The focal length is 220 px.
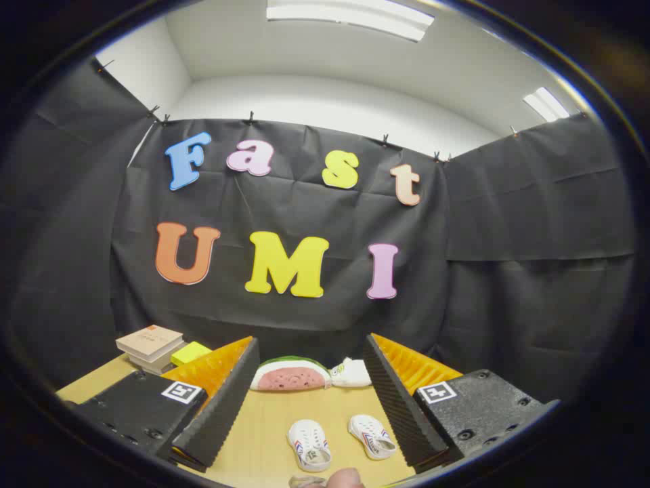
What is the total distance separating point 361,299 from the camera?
0.990 m

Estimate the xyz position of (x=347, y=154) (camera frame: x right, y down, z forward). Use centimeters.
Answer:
(12.5, -56.7, 110.7)

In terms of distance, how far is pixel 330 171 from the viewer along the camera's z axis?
1067mm

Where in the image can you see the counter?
[268, 420]

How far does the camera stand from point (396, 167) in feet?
3.788

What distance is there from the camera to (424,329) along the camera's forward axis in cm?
100.6

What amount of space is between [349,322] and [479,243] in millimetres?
794

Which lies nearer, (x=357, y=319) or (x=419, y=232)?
(x=357, y=319)

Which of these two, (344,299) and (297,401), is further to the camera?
(344,299)

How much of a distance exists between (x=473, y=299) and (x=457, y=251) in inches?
12.62

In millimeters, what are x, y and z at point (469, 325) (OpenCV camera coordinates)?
(723, 454, 829)

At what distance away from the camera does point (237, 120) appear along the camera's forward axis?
1033mm

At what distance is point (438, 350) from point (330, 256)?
86.7 cm

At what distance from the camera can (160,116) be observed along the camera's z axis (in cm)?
99.7

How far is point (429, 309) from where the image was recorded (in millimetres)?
1029

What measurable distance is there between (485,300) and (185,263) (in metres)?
1.421

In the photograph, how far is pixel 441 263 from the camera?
42.71 inches

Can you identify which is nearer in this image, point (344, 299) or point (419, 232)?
point (344, 299)
